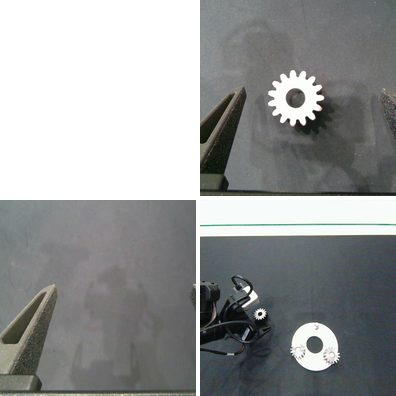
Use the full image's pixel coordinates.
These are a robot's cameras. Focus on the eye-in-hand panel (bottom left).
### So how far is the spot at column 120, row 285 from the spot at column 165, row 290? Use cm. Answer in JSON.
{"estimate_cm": 10.1}

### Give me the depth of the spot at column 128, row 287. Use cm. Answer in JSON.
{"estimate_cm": 38.2}

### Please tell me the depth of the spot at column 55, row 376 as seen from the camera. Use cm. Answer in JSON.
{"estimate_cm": 33.0}

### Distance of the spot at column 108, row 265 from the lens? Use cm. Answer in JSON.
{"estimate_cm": 39.6}

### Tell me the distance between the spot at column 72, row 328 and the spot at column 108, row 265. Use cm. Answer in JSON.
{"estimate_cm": 15.7}

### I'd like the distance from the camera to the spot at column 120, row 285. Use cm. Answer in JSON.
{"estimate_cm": 38.4}

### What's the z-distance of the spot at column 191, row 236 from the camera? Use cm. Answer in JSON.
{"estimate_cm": 42.2}

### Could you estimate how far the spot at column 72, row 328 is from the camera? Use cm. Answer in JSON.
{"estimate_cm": 35.6}

